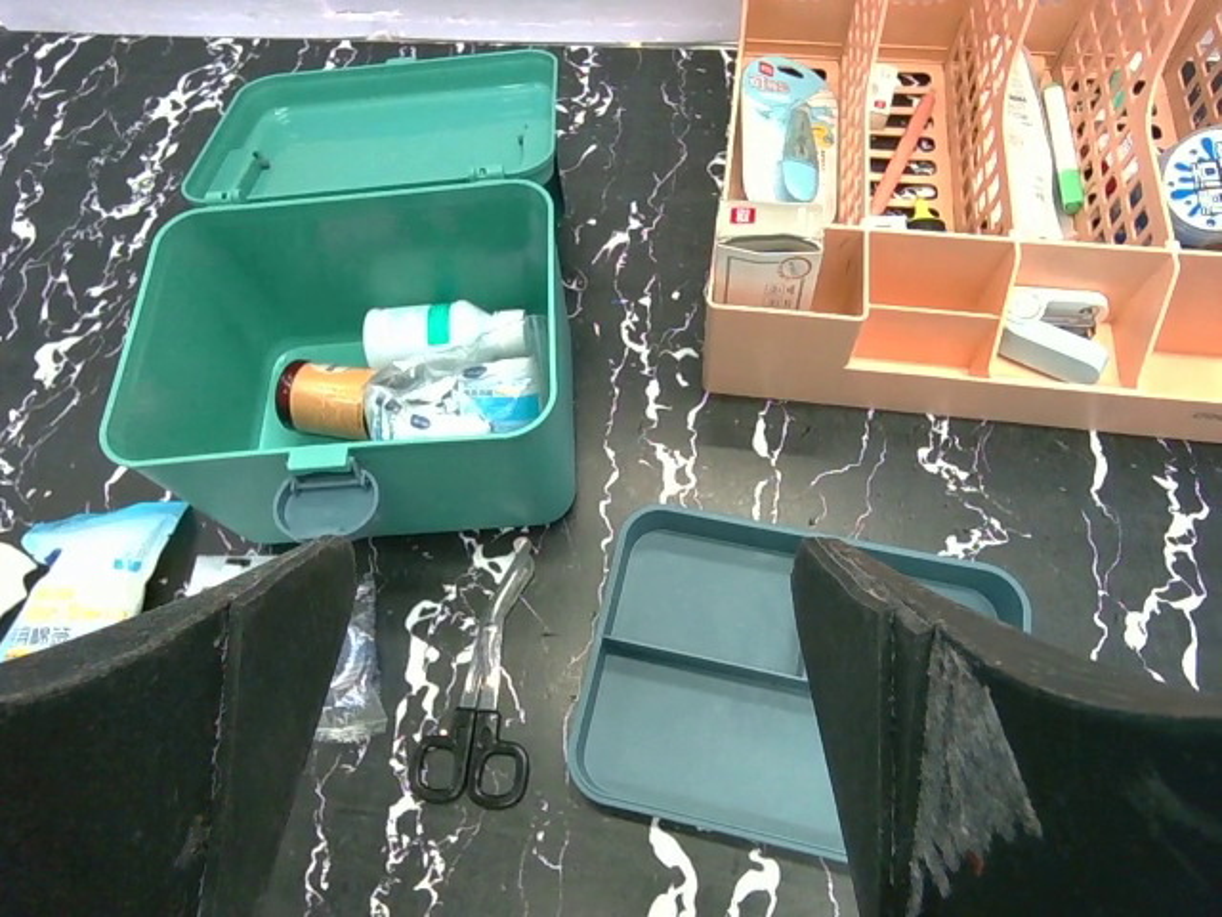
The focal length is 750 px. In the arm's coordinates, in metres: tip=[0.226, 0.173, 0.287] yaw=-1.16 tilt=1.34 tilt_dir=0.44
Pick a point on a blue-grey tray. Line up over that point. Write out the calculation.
Blue-grey tray: pixel (694, 734)
Where the gripper would land: (646, 729)
Offset right in the image ~ 0.025 m
Offset up in the image ~ -0.003 m
Image right, in the arm's axes = (cos(yaw), sin(yaw)) = (cos(-1.16), sin(-1.16)) = (0.399, -0.917)
Image up, in the arm's axes = (-sin(yaw), cos(yaw)) = (0.917, 0.399)
Move = offset right * image right + offset up * image up = 0.025 * (0.399, -0.917) + (-0.003) * (0.917, 0.399) = (0.007, -0.024) m
Target = tip + move = (0.226, 0.173) + (0.007, -0.024) = (0.233, 0.149) m
Distance to move = sqrt(0.007**2 + (-0.024)**2) = 0.025 m
Lined up before the move (within 0.02 m)? 0.025 >= 0.02, so no
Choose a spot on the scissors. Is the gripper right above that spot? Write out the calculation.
Scissors: pixel (472, 740)
Where the gripper would land: (646, 729)
Offset right in the image ~ -0.091 m
Offset up in the image ~ -0.004 m
Image right, in the arm's axes = (cos(yaw), sin(yaw)) = (cos(-1.16), sin(-1.16)) = (0.399, -0.917)
Image up, in the arm's axes = (-sin(yaw), cos(yaw)) = (0.917, 0.399)
Move = offset right * image right + offset up * image up = -0.091 * (0.399, -0.917) + (-0.004) * (0.917, 0.399) = (-0.040, 0.082) m
Target = tip + move = (0.226, 0.173) + (-0.040, 0.082) = (0.186, 0.255) m
Distance to move = sqrt((-0.040)**2 + 0.082**2) = 0.091 m
Lined up (within 0.02 m)? 0.091 >= 0.02, so no
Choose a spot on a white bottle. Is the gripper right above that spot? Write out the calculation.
White bottle: pixel (401, 333)
Where the gripper would land: (646, 729)
Offset right in the image ~ -0.140 m
Offset up in the image ~ 0.228 m
Image right, in the arm's axes = (cos(yaw), sin(yaw)) = (cos(-1.16), sin(-1.16)) = (0.399, -0.917)
Image up, in the arm's axes = (-sin(yaw), cos(yaw)) = (0.917, 0.399)
Move = offset right * image right + offset up * image up = -0.140 * (0.399, -0.917) + 0.228 * (0.917, 0.399) = (0.153, 0.219) m
Target = tip + move = (0.226, 0.173) + (0.153, 0.219) = (0.379, 0.392) m
Distance to move = sqrt(0.153**2 + 0.219**2) = 0.267 m
Lined up (within 0.02 m)? 0.267 >= 0.02, so no
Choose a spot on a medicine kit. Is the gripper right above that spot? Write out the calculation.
Medicine kit: pixel (354, 191)
Where the gripper would land: (646, 729)
Offset right in the image ~ -0.145 m
Offset up in the image ~ 0.268 m
Image right, in the arm's axes = (cos(yaw), sin(yaw)) = (cos(-1.16), sin(-1.16)) = (0.399, -0.917)
Image up, in the arm's axes = (-sin(yaw), cos(yaw)) = (0.917, 0.399)
Move = offset right * image right + offset up * image up = -0.145 * (0.399, -0.917) + 0.268 * (0.917, 0.399) = (0.188, 0.240) m
Target = tip + move = (0.226, 0.173) + (0.188, 0.240) = (0.414, 0.413) m
Distance to move = sqrt(0.188**2 + 0.240**2) = 0.305 m
Lined up (within 0.02 m)? 0.305 >= 0.02, so no
